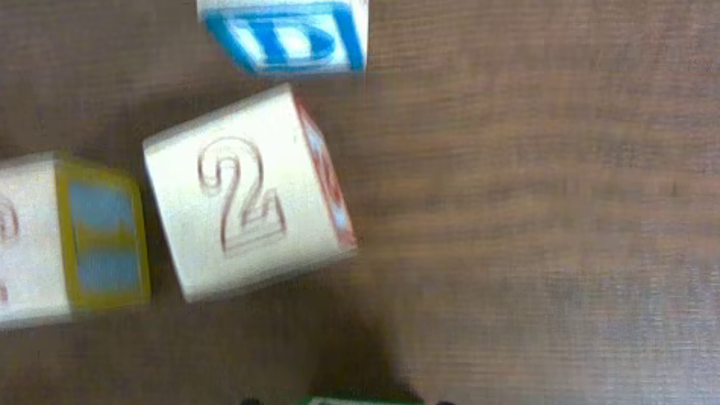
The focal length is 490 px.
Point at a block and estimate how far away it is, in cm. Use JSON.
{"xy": [256, 225], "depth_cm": 8.9}
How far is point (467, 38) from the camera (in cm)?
11.6
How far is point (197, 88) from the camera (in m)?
0.12
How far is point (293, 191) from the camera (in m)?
0.09
